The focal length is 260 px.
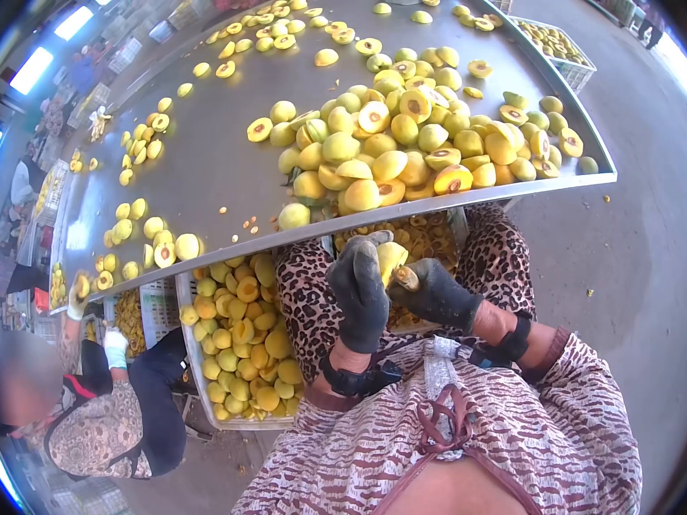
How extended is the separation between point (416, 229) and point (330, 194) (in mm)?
256

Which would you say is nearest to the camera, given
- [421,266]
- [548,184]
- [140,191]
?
[421,266]

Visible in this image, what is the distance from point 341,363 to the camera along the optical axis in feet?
1.009

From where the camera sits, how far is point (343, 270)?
0.286 meters

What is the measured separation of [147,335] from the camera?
0.689m

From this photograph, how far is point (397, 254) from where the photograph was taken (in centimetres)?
29.6

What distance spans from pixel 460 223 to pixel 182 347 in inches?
33.38

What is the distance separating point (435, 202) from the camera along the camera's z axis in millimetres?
406

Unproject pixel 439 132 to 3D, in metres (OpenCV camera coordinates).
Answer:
(0.172, -0.228, 0.417)

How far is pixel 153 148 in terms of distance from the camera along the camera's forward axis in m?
0.617

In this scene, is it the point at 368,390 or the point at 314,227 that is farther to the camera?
the point at 314,227

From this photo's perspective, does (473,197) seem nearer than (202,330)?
Yes

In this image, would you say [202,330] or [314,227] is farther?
[202,330]

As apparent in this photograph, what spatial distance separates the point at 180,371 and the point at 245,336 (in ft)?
1.002

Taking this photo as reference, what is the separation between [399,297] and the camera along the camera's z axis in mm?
342

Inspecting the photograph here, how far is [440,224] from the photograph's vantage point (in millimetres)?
643

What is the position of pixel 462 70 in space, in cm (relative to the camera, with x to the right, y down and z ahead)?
(28.7, -45.7, 47.1)

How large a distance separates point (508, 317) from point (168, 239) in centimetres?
70.3

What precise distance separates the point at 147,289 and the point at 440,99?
1034 mm

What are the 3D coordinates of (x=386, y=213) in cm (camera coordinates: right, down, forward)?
(7.0, -7.2, 42.3)

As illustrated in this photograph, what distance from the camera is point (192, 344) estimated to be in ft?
2.114

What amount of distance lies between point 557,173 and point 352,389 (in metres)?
0.546

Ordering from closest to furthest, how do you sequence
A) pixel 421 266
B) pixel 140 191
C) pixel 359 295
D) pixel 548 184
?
1. pixel 359 295
2. pixel 421 266
3. pixel 548 184
4. pixel 140 191
